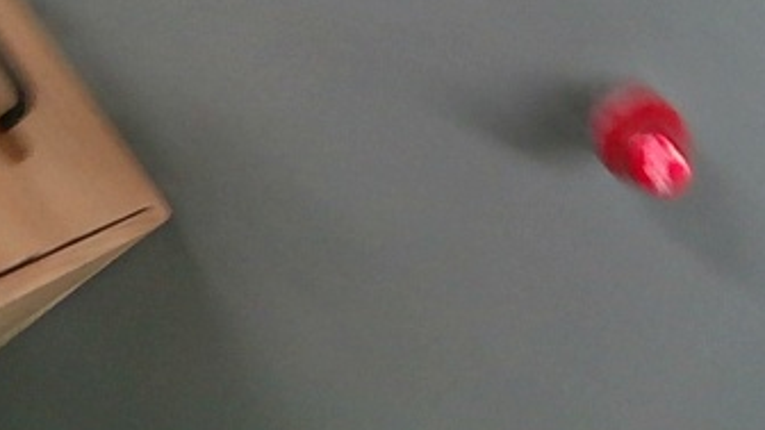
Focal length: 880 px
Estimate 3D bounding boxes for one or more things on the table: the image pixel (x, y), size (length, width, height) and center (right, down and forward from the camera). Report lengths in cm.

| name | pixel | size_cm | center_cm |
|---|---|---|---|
| red bottle | [643, 139] | [5.1, 4.6, 13.5] | [15.6, -5.1, 53.6] |

